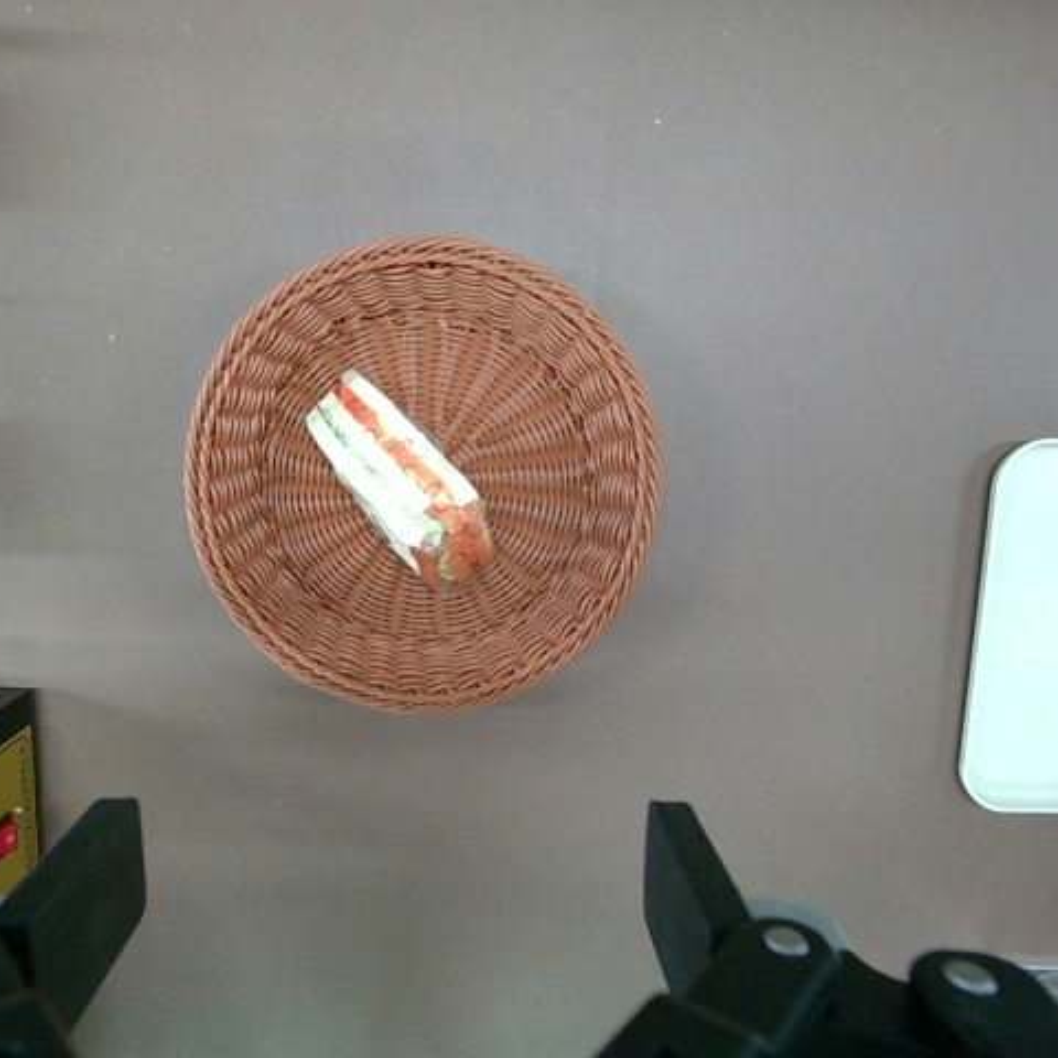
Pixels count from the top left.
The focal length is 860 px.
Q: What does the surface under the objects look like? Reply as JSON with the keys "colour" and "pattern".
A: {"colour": "grey-brown", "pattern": "plain"}
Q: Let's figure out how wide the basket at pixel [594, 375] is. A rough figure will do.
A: Roughly 294 mm
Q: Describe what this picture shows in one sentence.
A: A round brown wicker basket with a sandwich-like item inside sits on a plain grey-brown surface, with part of a white tray at the right, part of a black and yellow object at the left, and black gripper fingers at the bottom.
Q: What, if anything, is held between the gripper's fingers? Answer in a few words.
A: Nothing, it's empty.
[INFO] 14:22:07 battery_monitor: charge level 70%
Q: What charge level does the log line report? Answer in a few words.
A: 70%
